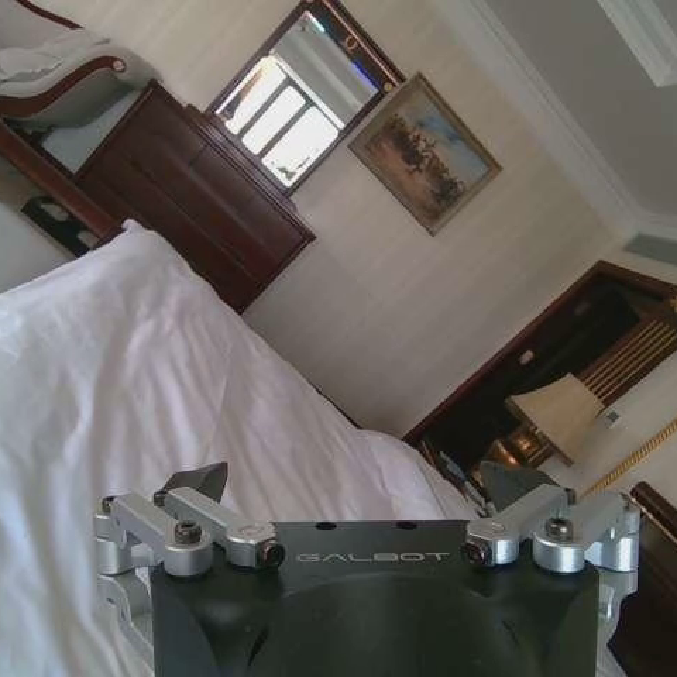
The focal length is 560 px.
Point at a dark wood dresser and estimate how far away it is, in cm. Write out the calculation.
Position in the image: (164, 169)
Edges: (114, 129), (282, 269)
Size in pixels = sqrt((282 - 114)**2 + (269 - 129)**2) = 219 px
True size ~ 114.0 cm
Distance from the camera = focal length * true size / size in pixels = 560 * 114.0 / 219 = 291.5 cm
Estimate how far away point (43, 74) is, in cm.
256.6
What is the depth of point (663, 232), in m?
3.485
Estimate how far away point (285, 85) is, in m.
3.263
